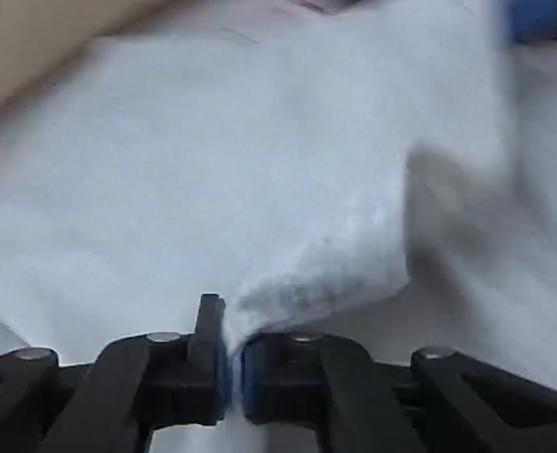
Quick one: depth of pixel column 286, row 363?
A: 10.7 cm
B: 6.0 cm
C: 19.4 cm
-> A: 10.7 cm
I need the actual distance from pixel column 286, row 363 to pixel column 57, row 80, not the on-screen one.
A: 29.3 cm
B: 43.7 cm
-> A: 29.3 cm
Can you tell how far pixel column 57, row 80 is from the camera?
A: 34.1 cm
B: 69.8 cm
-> A: 34.1 cm
